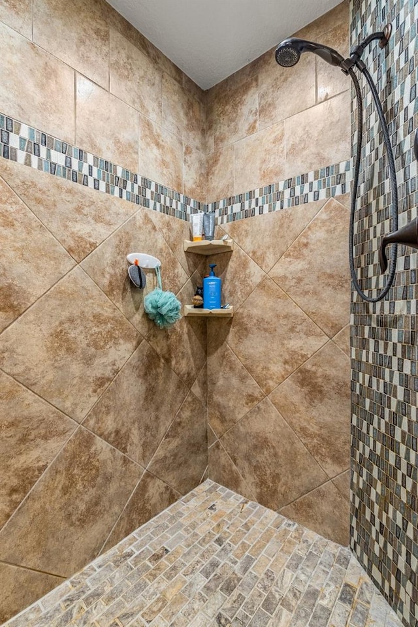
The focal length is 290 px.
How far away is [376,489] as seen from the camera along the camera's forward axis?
3.50 ft

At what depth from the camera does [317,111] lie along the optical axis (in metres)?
1.32

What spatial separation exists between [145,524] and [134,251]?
1309 mm

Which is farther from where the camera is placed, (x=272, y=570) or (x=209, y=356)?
(x=209, y=356)

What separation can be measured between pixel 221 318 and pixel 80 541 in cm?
118

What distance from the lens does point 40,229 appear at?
1.03 meters

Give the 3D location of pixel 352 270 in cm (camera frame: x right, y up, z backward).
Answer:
(56, 17, -112)

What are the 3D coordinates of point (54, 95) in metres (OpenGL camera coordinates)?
(-0.58, 0.81, -1.07)

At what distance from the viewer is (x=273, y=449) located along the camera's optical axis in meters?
1.47

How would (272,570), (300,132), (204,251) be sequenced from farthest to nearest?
(204,251), (300,132), (272,570)

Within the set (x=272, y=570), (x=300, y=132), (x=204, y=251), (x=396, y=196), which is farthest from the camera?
(x=204, y=251)

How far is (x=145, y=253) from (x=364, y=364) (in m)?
1.07

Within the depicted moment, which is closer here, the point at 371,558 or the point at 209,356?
the point at 371,558

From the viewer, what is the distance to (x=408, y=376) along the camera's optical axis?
2.99 feet

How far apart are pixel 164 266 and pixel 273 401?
35.2 inches

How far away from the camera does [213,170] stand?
1.73 metres

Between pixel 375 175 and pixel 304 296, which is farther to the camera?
pixel 304 296

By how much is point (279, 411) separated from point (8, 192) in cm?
145

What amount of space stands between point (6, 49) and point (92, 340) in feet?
3.38

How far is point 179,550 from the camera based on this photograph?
1.23m

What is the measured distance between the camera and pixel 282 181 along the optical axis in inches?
56.2

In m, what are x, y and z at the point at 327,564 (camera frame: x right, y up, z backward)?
(0.48, -1.01, -1.16)

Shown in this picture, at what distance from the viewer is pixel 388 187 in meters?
1.01
